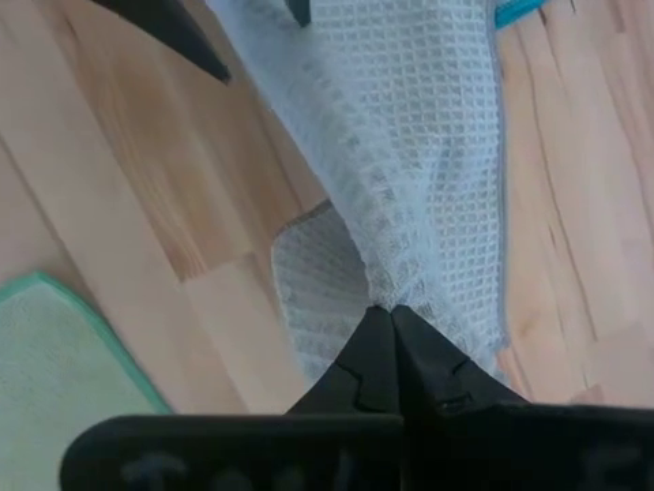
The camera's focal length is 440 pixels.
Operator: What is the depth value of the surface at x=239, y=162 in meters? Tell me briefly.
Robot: Looking through the camera, the surface at x=239, y=162 is about 0.242 m away.
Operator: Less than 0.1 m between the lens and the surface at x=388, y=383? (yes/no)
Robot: yes
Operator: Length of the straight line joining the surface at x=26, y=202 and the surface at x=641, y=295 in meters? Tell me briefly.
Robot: Measured point to point, the surface at x=26, y=202 and the surface at x=641, y=295 are 0.380 m apart.
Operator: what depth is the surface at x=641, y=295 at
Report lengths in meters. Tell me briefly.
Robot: The z-distance from the camera to the surface at x=641, y=295 is 0.296 m.
